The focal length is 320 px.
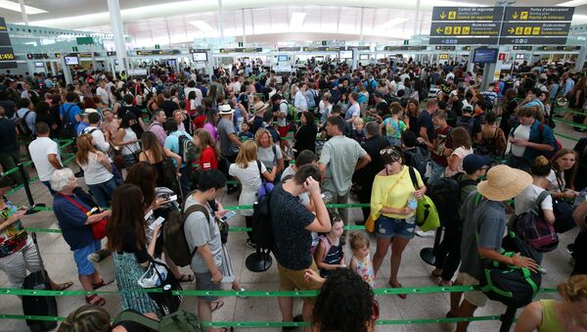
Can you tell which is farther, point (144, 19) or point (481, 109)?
point (144, 19)

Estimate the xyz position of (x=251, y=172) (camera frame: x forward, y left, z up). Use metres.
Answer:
(4.07, 0.54, -0.09)

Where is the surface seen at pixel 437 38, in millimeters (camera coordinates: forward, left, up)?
(11969, -5470, 4821)

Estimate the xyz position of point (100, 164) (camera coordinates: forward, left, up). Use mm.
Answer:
(4613, 2823, 29)

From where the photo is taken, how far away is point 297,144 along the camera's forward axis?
5777 millimetres

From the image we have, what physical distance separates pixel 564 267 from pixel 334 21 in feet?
176

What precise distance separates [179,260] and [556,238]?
342 centimetres

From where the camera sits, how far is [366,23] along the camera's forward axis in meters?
52.3

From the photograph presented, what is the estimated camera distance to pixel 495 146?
17.2 feet

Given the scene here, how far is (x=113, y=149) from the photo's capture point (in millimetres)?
6355

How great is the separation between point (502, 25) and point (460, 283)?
39.0ft

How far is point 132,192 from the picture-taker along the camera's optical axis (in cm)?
251

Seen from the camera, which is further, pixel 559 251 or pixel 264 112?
pixel 264 112

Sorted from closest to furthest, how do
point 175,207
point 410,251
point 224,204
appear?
point 175,207 → point 410,251 → point 224,204

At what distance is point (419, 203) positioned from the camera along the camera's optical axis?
3.38m

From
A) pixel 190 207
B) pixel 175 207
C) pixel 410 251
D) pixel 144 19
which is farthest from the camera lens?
pixel 144 19

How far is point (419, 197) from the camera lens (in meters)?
3.25

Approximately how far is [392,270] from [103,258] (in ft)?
9.98

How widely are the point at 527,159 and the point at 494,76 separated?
770cm

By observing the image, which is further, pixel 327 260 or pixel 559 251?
pixel 559 251

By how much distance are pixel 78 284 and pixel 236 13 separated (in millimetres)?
49026

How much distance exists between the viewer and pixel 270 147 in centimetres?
487

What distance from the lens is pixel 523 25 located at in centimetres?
1121
